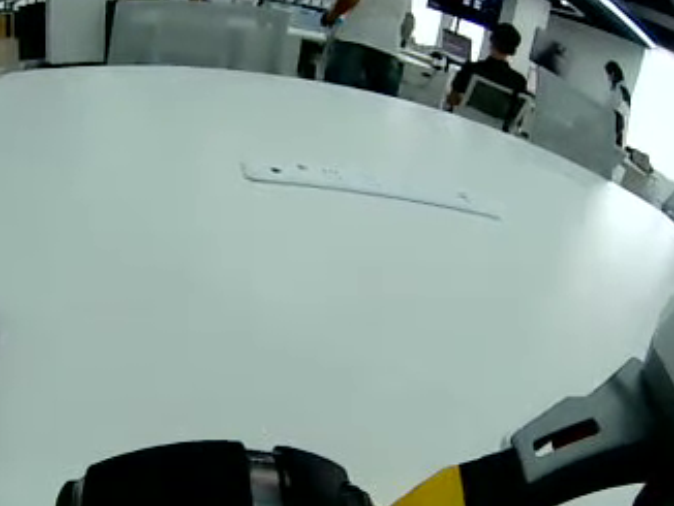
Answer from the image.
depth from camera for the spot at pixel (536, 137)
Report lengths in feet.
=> 4.8ft
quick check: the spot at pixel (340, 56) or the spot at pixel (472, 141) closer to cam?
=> the spot at pixel (472, 141)
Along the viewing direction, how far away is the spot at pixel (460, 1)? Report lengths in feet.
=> 16.1ft
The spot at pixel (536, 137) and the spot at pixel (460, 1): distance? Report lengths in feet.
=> 15.1ft
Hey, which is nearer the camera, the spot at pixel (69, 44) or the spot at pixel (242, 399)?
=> the spot at pixel (242, 399)
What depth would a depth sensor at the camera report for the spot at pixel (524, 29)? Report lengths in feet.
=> 18.0ft
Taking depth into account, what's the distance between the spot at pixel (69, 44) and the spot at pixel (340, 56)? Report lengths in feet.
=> 10.5ft
